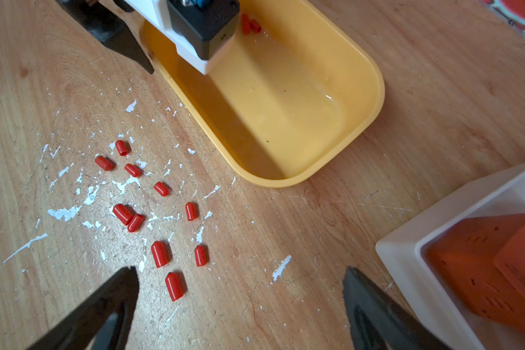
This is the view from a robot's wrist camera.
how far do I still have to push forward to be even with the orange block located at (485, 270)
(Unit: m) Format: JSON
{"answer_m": 0.045}

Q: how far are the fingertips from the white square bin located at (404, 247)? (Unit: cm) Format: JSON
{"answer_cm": 13.9}

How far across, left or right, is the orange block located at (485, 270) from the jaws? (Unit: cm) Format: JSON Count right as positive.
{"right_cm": 18.0}

